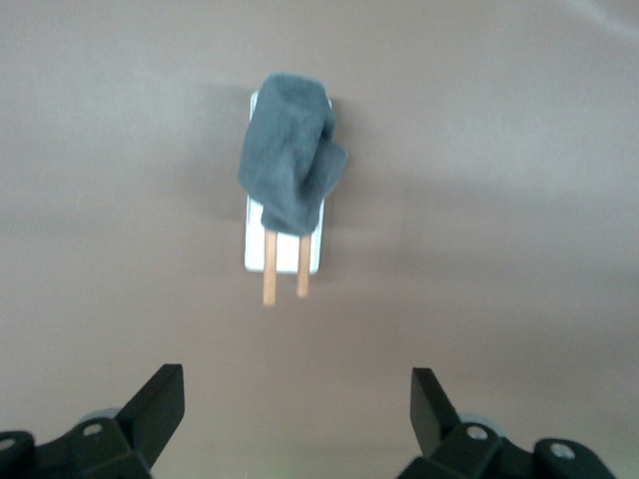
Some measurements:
- Shift the hand to face the towel @ [291, 166]: how much over and up or down, in metres?
= left 0.019; up 0.116
- L/R offset to the rack @ [270, 284] from the tips, in metres?
= left 0.051
- How far ahead of your fingertips is the rack @ [270, 284], counting only the way the gripper faces, in metres? Leave out the unit.
= 0.283
- Along the tool's pointing axis, how far past the tip is the towel @ [291, 166], in metres? Leave out the unit.
= 0.203
